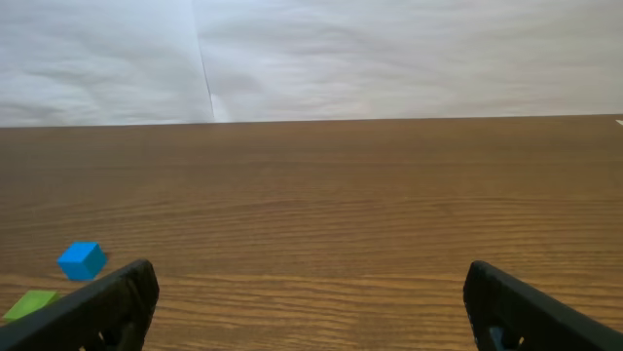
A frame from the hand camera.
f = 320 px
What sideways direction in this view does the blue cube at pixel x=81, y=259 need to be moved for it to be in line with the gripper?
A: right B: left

A

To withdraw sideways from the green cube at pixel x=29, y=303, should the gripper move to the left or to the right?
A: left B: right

B

